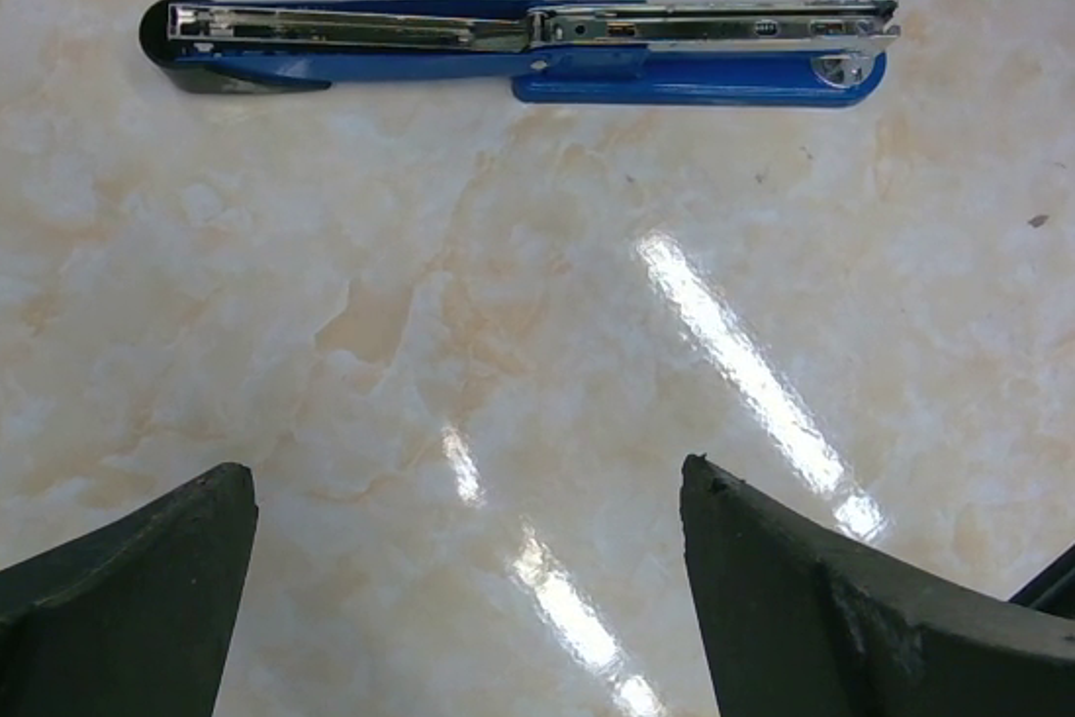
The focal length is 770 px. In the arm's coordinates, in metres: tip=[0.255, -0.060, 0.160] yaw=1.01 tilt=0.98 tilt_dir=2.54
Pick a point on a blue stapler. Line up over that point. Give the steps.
Blue stapler: pixel (811, 53)
Spot straight below the gripper: (449, 475)
Gap right in the picture ≈ 0.142 m
Gap up in the picture ≈ 0.163 m
Picture right, in the arm's axes = (cos(yaw), sin(yaw)) = (cos(1.01), sin(1.01)) = (0.532, 0.847)
Picture up, in the arm's axes = (-sin(yaw), cos(yaw)) = (-0.847, 0.532)
Move = gap right × picture right + gap up × picture up = 0.142 × (0.532, 0.847) + 0.163 × (-0.847, 0.532) = (-0.063, 0.207) m
Target = tip + move = (0.255, -0.060) + (-0.063, 0.207) = (0.192, 0.147) m
Length of the move = √((-0.063)² + 0.207²) = 0.216 m
Lined up before moving (within 0.02 m)? 0.216 ≥ 0.02, so no
